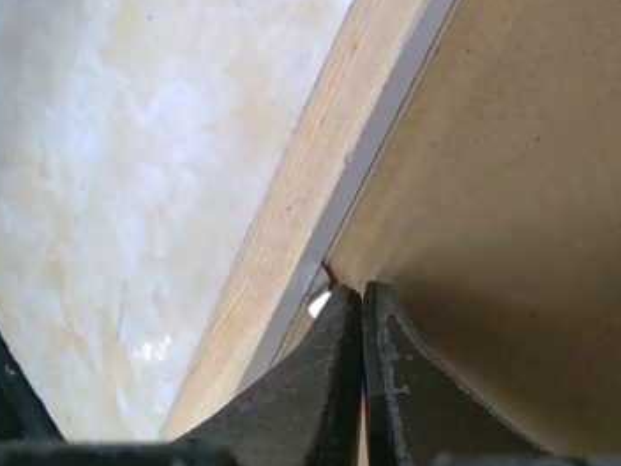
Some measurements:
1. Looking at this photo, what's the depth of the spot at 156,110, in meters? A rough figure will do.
0.21 meters
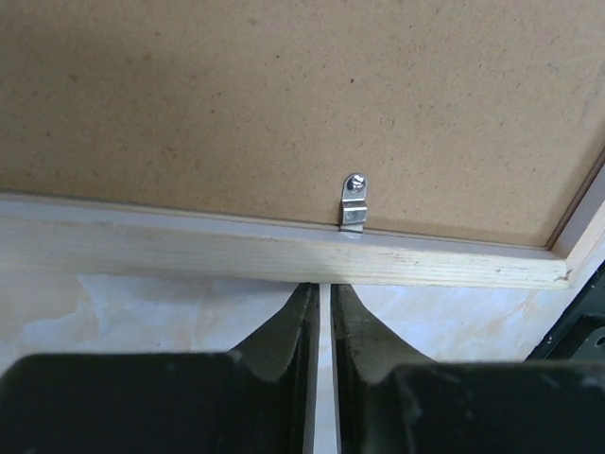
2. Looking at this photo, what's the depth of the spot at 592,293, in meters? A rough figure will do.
0.21 meters
